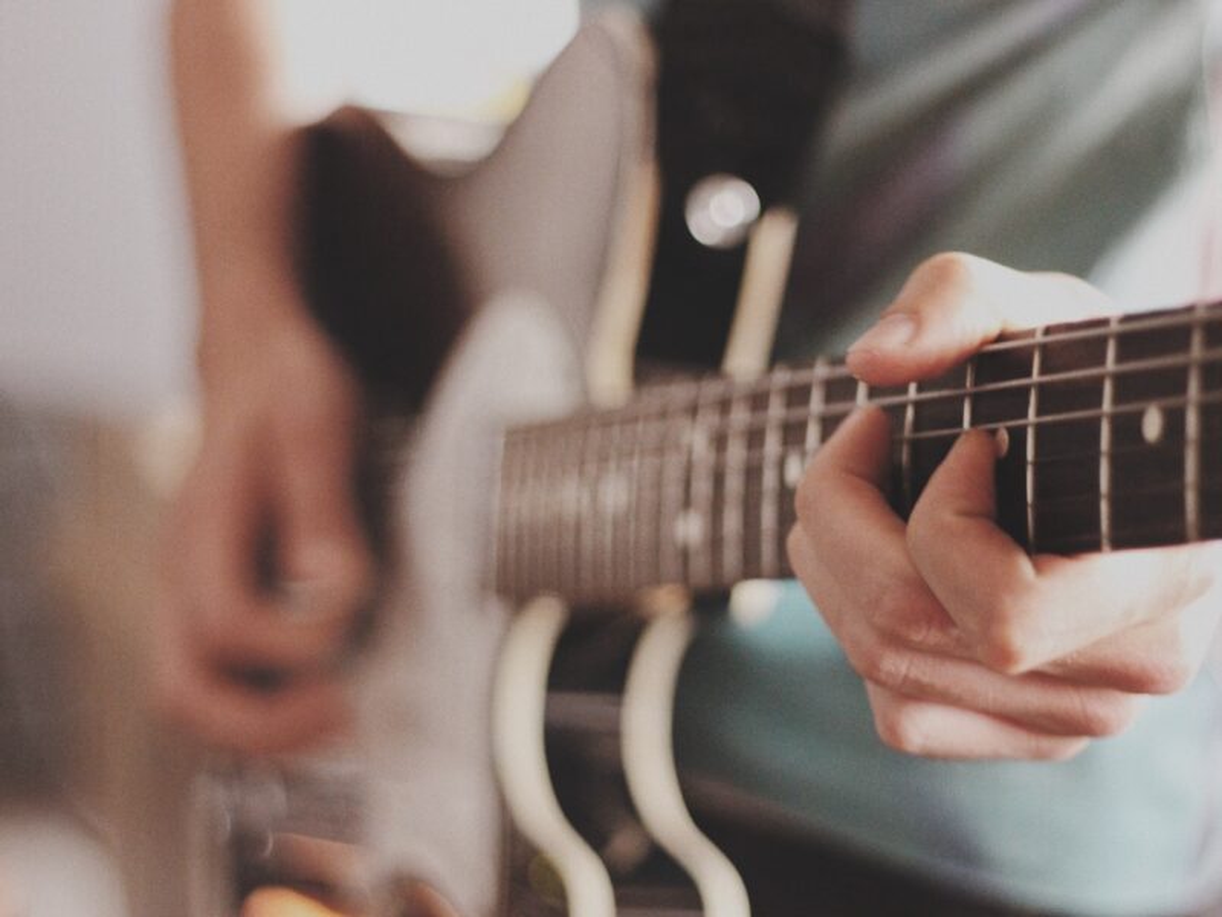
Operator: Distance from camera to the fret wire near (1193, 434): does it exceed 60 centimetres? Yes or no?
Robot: No
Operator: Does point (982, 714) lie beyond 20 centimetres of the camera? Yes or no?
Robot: Yes
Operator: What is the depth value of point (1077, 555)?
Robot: Roughly 36.6 centimetres from the viewpoint.
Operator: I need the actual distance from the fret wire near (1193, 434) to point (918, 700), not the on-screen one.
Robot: It's about 11.7 centimetres.
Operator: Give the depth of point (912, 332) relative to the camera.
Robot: Maybe 38.2 centimetres.
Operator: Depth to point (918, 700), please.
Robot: About 42.9 centimetres.
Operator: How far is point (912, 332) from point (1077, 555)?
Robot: Around 6.1 centimetres, point to point.
